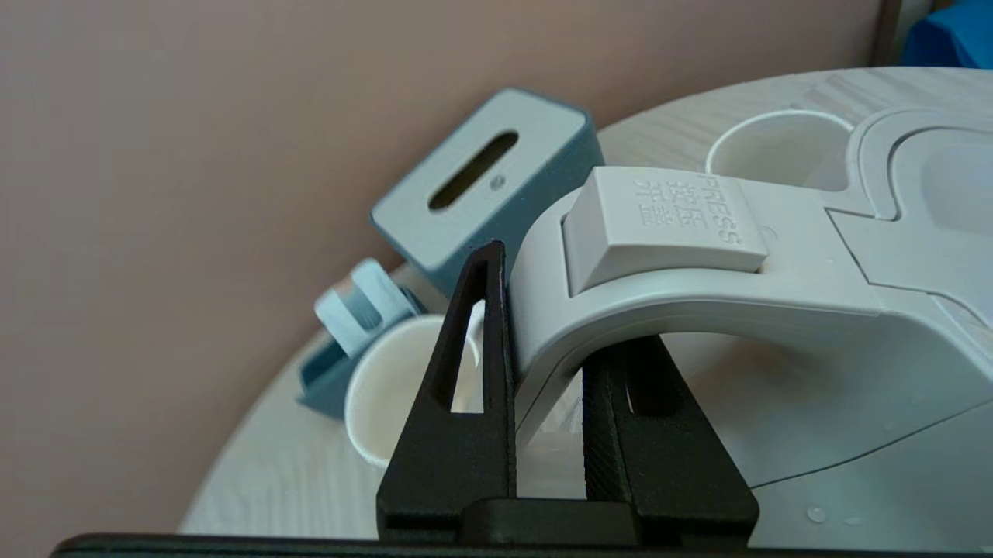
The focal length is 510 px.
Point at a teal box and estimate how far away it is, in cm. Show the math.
Pixel: (518, 156)
Edges: (414, 264), (576, 108)
Size in pixels = √((576 − 414)² + (264 − 108)²) = 225 px
Actual size ≈ 17.4 cm
Depth = focal length × actual size ÷ size in pixels = 510 × 17.4 ÷ 225 = 39.4 cm
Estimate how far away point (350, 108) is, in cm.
40.1
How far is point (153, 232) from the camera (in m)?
0.392
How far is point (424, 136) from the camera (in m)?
0.444
